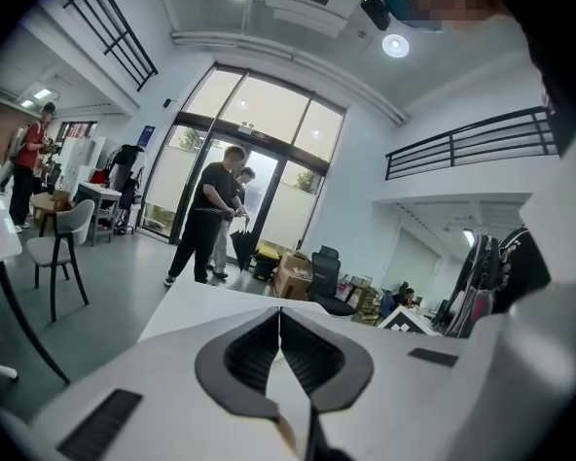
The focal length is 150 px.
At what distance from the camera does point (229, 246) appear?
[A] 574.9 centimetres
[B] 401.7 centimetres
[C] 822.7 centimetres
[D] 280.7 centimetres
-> D
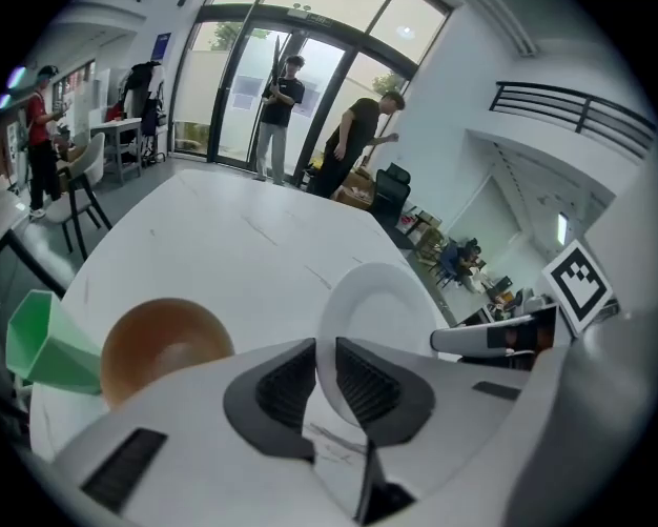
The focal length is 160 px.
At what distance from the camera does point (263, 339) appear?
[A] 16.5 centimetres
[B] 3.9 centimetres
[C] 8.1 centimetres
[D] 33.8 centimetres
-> A
